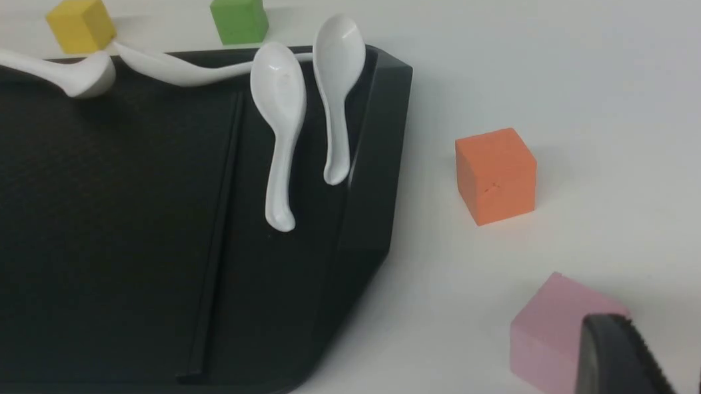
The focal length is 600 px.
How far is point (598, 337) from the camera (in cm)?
10.5
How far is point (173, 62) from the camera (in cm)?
43.4
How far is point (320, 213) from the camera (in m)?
0.332
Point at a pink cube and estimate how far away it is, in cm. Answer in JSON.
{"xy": [547, 322], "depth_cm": 23.1}
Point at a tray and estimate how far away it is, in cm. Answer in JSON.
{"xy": [159, 301], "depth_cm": 29.8}
